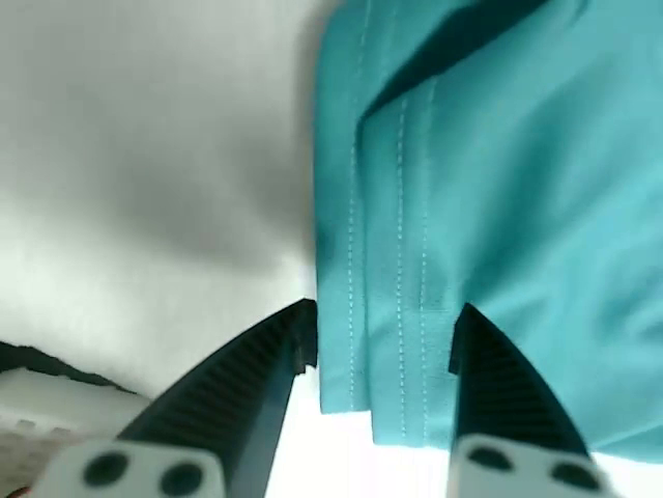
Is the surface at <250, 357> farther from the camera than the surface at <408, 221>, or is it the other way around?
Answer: The surface at <408, 221>.
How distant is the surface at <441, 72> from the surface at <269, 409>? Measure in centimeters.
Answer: Around 8.5 cm.
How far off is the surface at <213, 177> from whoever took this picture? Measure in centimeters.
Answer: Around 12.2 cm.
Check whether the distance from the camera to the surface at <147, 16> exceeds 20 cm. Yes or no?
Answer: No.
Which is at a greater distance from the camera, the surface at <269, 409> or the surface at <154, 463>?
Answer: The surface at <269, 409>.
